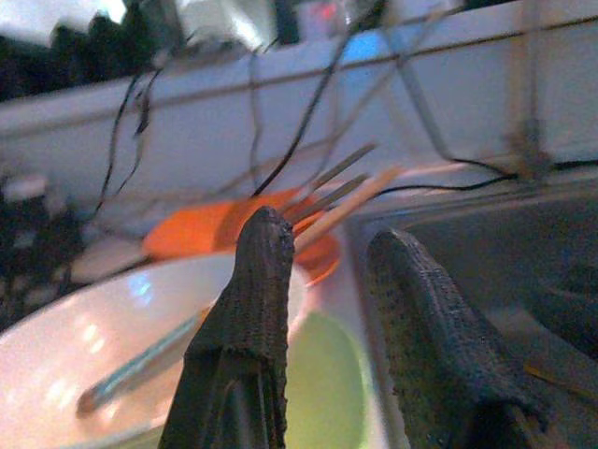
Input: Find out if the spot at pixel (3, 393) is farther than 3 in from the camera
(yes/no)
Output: Yes
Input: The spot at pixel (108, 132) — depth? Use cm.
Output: 54.0
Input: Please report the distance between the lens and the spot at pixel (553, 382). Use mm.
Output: 428
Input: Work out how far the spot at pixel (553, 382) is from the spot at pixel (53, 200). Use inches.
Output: 27.0
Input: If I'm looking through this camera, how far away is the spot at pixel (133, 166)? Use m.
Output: 0.554
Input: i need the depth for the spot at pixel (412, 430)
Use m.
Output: 0.070
